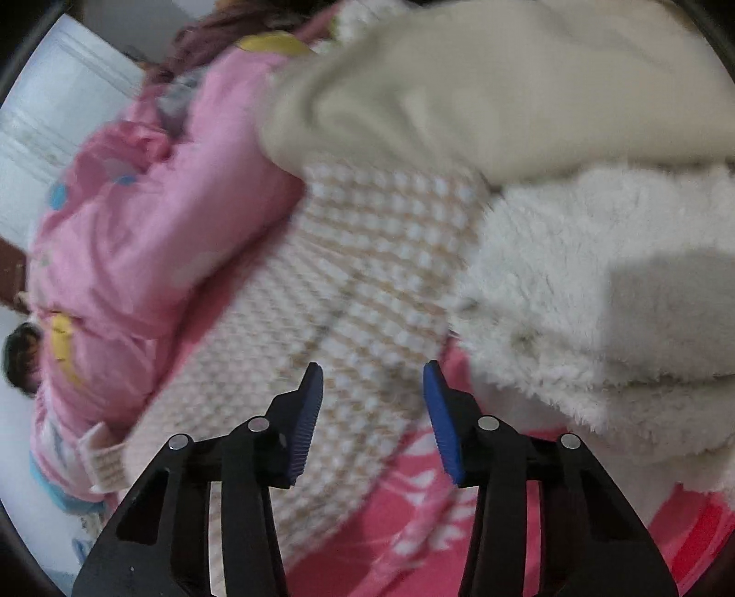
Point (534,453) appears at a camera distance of 2.6in.
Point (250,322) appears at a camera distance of 8.4in.
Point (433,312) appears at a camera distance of 5.4in.
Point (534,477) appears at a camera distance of 2.4in.
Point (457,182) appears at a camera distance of 4.8in.
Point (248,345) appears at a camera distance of 8.0in.
